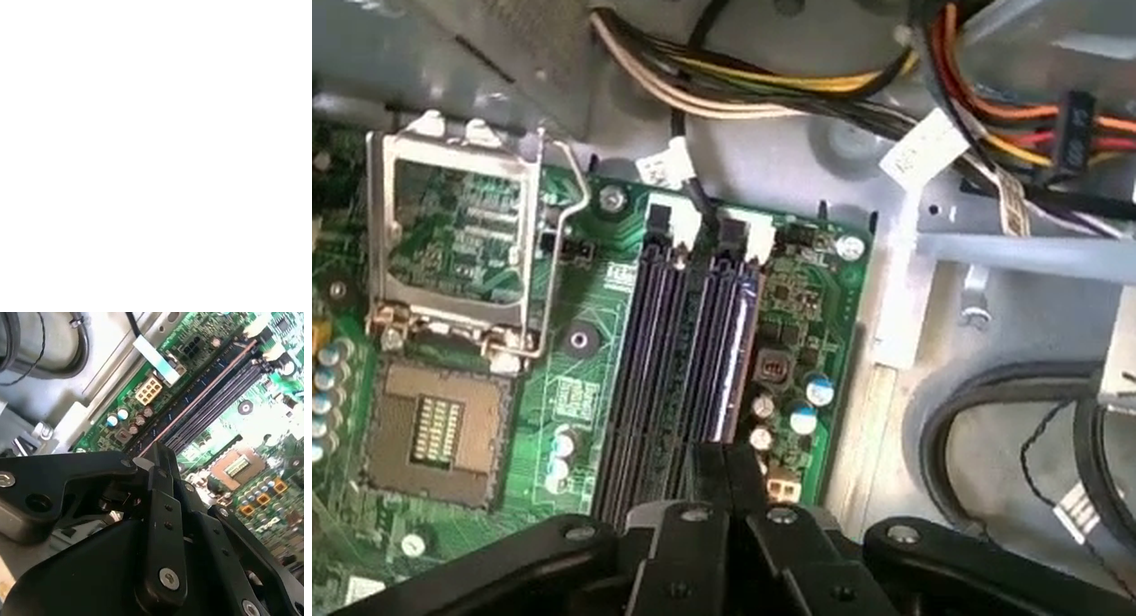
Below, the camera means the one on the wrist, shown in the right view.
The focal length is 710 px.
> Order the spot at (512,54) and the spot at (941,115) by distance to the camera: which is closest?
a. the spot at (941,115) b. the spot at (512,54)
b. the spot at (512,54)
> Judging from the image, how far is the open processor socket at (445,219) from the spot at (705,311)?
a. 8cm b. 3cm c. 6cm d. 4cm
a. 8cm
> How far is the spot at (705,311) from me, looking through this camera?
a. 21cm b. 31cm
a. 21cm
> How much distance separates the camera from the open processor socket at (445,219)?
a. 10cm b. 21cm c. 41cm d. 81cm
b. 21cm
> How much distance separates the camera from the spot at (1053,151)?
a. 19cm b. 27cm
a. 19cm
